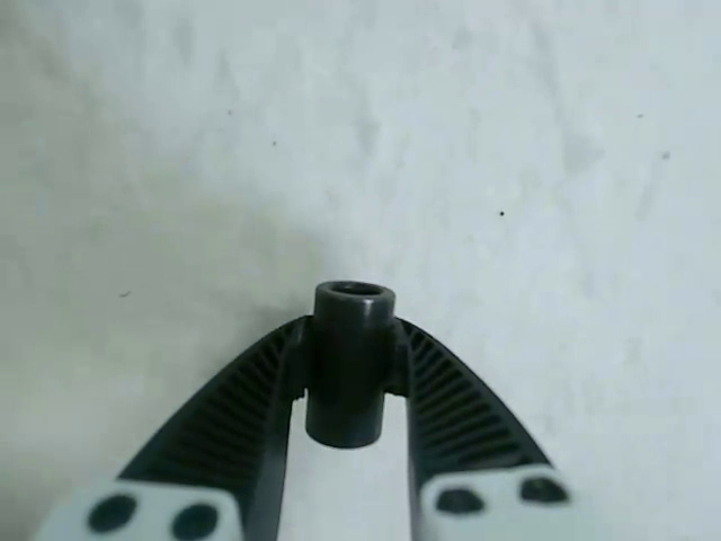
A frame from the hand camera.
[request] Depth of the smooth black tubular sleeve at [350, 389] from the viewer, in cm? Leave out the unit.
[reply] 12.0
[request] please estimate depth for the point at [233, 524]
[cm] Leave out the unit.
[reply] 7.2
[request] How far is the point at [138, 284] from me, looking through this camera, in cm? Leave out the unit.
[reply] 13.7
[request] What depth does the camera see the point at [83, 207] at, in cm? Leave out the unit.
[reply] 13.3
[request] What is the true 3D distance from the point at [588, 246] to the smooth black tubular sleeve at [350, 389], in cm? Leave out the unit.
[reply] 8.4
[request] Next, the distance between the point at [138, 284] and the point at [83, 207]. [cm] Leave out the unit.
[reply] 2.4
[request] How far does the point at [465, 244] lie from the point of view of this shot, in cm? Leave out the unit.
[reply] 14.8
[request] From the camera, how far is the point at [470, 267], in cm? Leave out the unit.
[reply] 14.9
